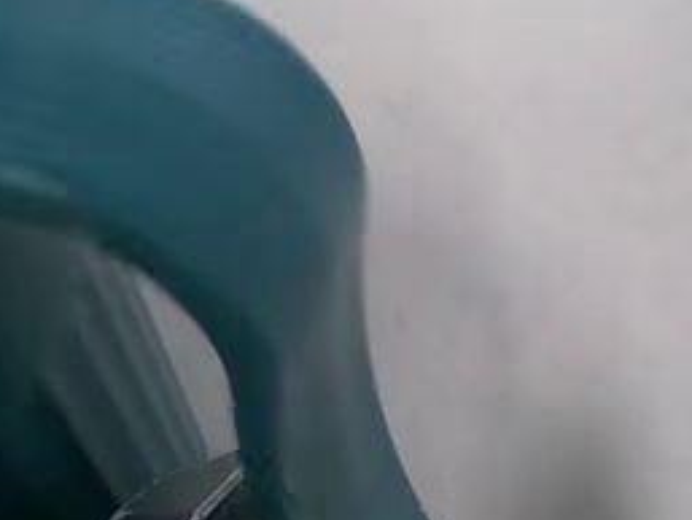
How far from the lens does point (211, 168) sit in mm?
65

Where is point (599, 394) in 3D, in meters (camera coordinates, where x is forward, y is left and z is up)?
(0.134, -0.032, -0.017)

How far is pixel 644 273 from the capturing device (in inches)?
5.76

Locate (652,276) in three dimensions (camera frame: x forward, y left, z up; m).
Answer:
(0.146, -0.042, -0.002)

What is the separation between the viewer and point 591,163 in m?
0.161

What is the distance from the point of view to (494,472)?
129 millimetres

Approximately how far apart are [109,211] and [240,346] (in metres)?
0.013

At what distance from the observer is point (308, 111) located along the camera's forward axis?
0.075 metres

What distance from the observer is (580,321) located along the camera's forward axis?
0.142m

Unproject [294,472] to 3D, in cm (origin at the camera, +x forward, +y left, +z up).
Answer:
(8.0, 0.4, -1.6)

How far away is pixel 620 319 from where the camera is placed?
0.142 meters

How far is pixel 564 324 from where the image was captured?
0.467 feet

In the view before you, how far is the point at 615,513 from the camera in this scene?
0.123 m

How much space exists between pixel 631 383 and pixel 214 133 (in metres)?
0.085
